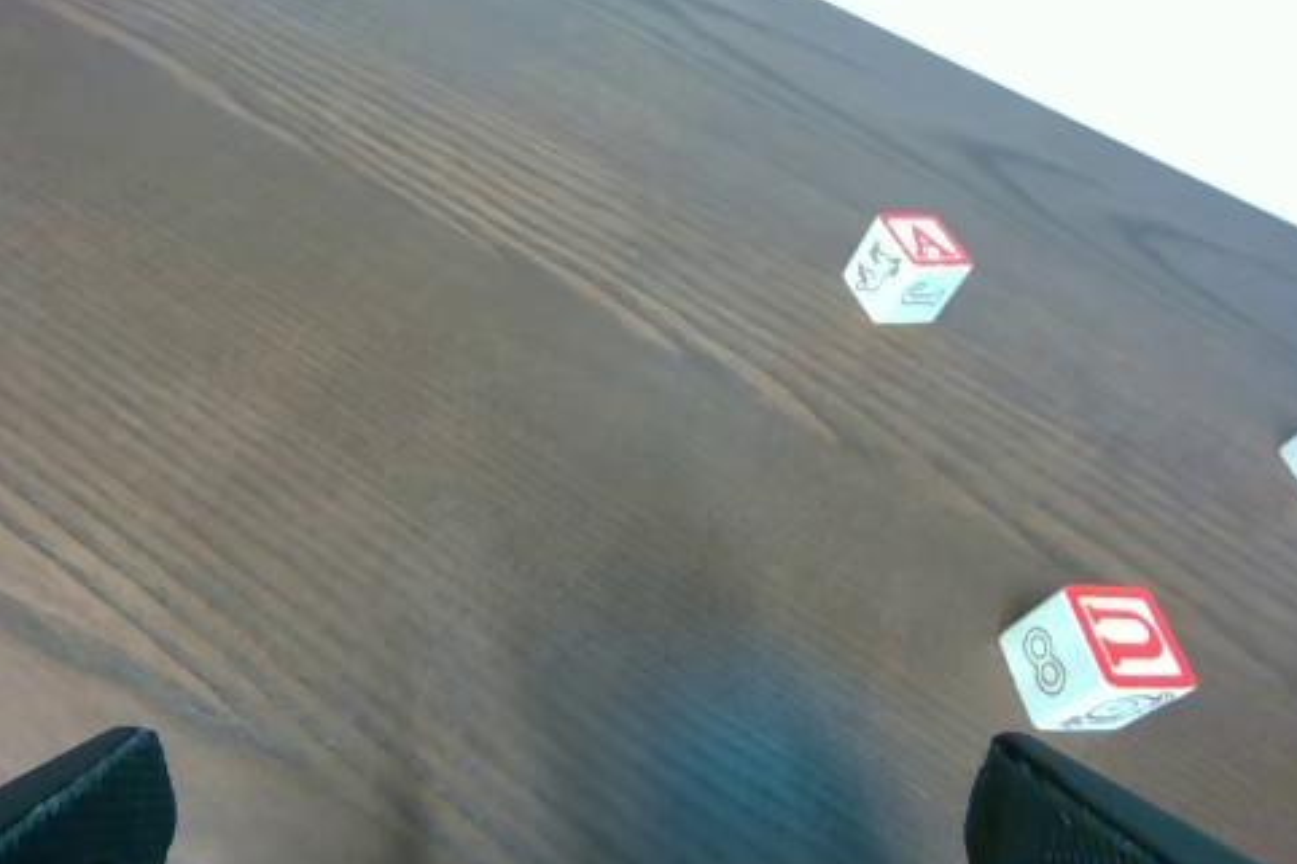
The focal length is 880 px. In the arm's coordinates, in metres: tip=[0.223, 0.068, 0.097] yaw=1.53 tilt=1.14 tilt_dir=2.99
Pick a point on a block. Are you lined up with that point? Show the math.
Block: at (1099, 660)
Going straight down, the gripper lands: below the image
Gap right in the image ≈ 0.166 m
Gap up in the image ≈ 0.071 m
Image right, in the arm's axes = (cos(yaw), sin(yaw)) = (cos(1.53), sin(1.53)) = (0.041, 0.999)
Image up, in the arm's axes = (-sin(yaw), cos(yaw)) = (-0.999, 0.041)
Move = gap right × image right + gap up × image up = 0.166 × (0.041, 0.999) + 0.071 × (-0.999, 0.041) = (-0.064, 0.169) m
Target = tip + move = (0.223, 0.068) + (-0.064, 0.169) = (0.159, 0.237) m
Length of the move = √((-0.064)² + 0.169²) = 0.181 m
Lined up (within 0.02 m)? 0.181 ≥ 0.02, so no
